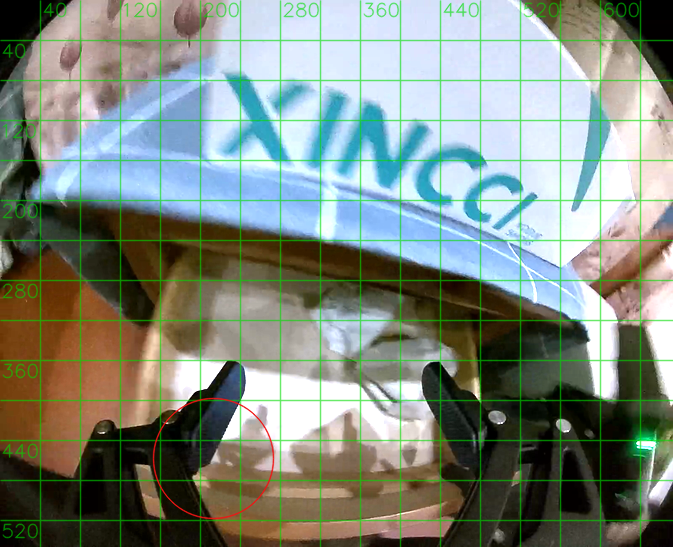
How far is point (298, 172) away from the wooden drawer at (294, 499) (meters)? Best guess: 0.287 m.
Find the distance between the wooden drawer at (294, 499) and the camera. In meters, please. I'd say 0.200 m.
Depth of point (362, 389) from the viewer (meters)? I'd say 0.285 m.
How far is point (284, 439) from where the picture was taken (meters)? Maybe 0.232 m.
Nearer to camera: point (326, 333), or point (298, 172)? Closer: point (298, 172)
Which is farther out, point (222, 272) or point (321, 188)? Point (222, 272) is farther.
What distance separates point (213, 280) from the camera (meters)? Approximately 0.281 m.
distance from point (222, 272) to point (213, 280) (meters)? That's roughly 0.016 m.
